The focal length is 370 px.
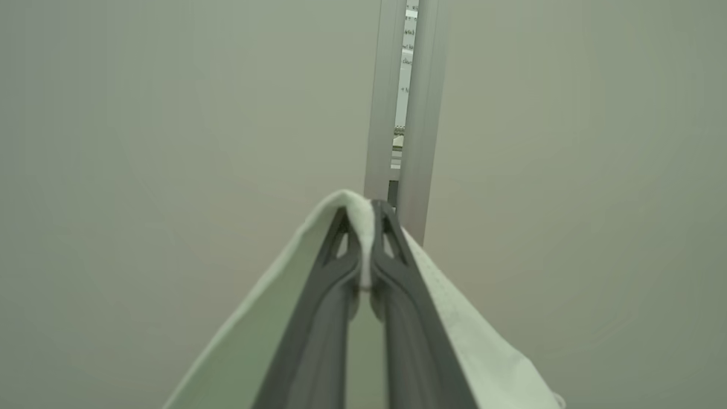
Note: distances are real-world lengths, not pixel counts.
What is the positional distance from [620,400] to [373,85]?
2.187ft

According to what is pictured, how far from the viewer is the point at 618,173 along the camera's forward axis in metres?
0.531

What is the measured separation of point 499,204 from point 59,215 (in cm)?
49.8

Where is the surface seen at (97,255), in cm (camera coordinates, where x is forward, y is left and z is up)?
(35.6, 26.9, -5.2)

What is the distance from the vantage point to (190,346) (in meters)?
0.398

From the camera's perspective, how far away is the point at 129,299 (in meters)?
0.371

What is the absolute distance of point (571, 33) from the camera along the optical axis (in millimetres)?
464

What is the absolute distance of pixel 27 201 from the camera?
0.330m

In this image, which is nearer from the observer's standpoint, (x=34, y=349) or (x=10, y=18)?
(x=10, y=18)

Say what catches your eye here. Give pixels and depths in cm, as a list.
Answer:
- wall (99,123): 33.9 cm

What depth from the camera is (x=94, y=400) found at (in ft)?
1.237

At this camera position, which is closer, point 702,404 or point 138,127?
point 138,127

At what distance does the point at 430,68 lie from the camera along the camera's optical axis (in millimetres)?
437

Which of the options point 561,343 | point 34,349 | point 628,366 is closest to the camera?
point 34,349

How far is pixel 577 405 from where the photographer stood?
589 mm

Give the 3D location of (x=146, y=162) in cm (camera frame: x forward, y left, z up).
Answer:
(35.7, 21.9, 4.3)

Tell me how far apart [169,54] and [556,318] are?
0.607 meters

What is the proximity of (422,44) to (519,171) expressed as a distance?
207 millimetres
